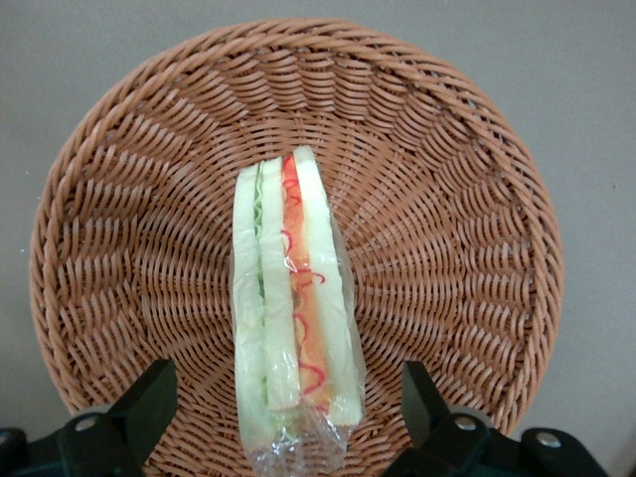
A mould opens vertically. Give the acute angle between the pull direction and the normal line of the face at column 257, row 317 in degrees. 45
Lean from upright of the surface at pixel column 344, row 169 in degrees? 84
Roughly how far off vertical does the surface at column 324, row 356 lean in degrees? 51
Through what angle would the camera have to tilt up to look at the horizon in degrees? 82
